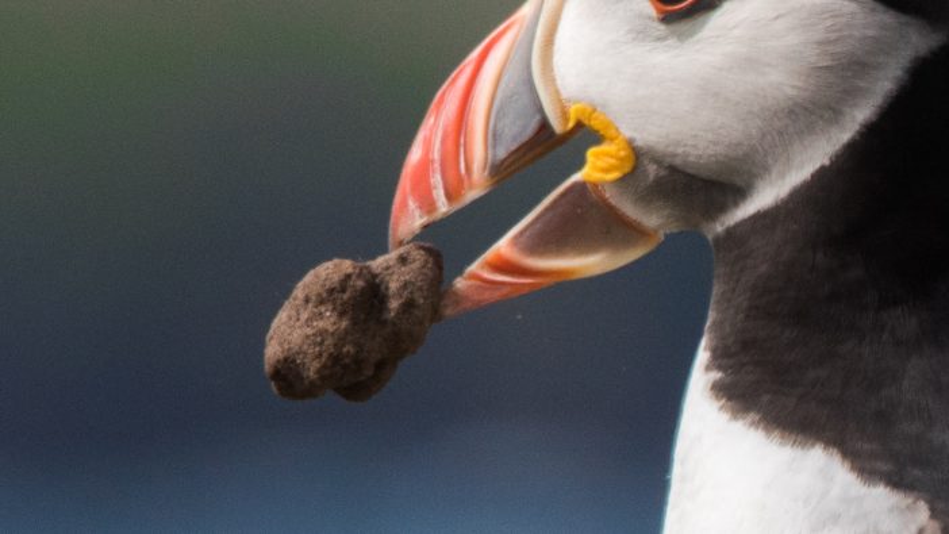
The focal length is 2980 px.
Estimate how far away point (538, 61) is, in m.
0.489
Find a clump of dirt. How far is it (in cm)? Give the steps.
Pixel: (353, 325)
Endpoints: (272, 381), (442, 261)
Size in pixels = √((442 - 272)² + (381 - 261)²) = 208 px
Real size ≈ 3.4 cm
Distance = focal length × real size / size in pixels = 2980 × 3.4 / 208 = 48.7 cm
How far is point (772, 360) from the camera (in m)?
0.463
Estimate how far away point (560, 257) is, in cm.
49.8
